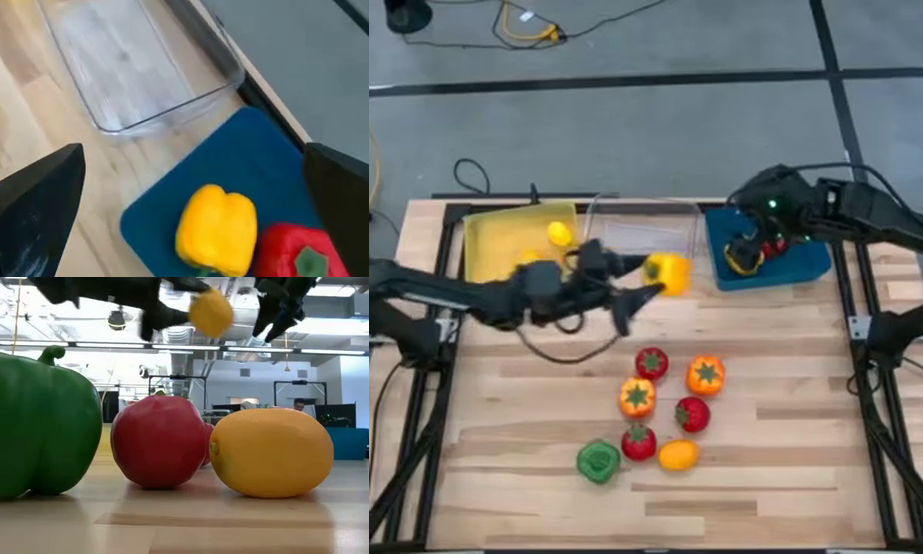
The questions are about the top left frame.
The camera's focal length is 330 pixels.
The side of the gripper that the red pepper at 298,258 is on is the right.
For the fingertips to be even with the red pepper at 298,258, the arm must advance 13 cm.
